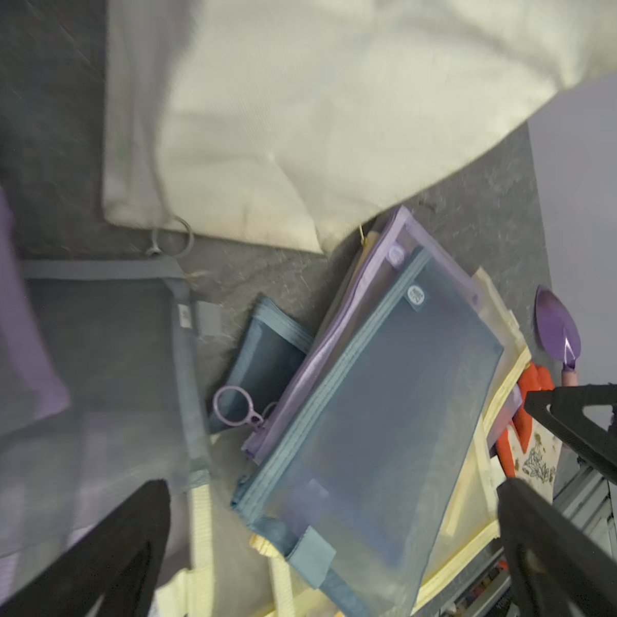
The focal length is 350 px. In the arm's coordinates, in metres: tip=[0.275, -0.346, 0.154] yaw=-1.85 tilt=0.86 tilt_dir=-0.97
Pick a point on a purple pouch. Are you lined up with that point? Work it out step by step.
Purple pouch: pixel (404, 236)
Spot straight below the gripper: (184, 425)
Gap right in the image ≈ 0.164 m
Gap up in the image ≈ 0.133 m
Image right, in the arm's axes = (cos(yaw), sin(yaw)) = (cos(-1.85), sin(-1.85)) = (-0.276, -0.961)
Image up, in the arm's axes = (-sin(yaw), cos(yaw)) = (0.961, -0.276)
Move = gap right × image right + gap up × image up = 0.164 × (-0.276, -0.961) + 0.133 × (0.961, -0.276) = (0.083, -0.194) m
Goal = tip + move = (0.275, -0.346) + (0.083, -0.194) = (0.358, -0.540) m
Distance to move = √(0.083² + (-0.194)²) = 0.211 m
Lined up (within 0.02 m)? 0.211 ≥ 0.02, so no
